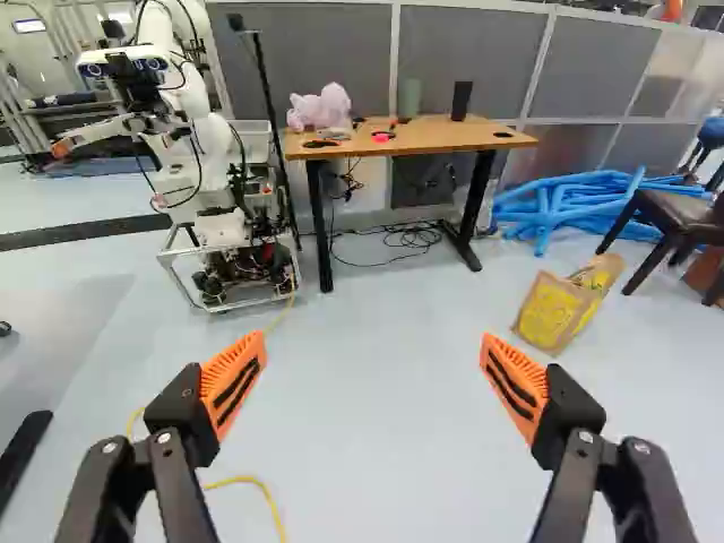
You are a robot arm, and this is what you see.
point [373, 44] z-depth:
131.4 cm
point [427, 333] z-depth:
126.0 cm
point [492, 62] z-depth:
149.2 cm
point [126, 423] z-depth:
94.5 cm
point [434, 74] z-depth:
147.1 cm
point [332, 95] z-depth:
116.1 cm
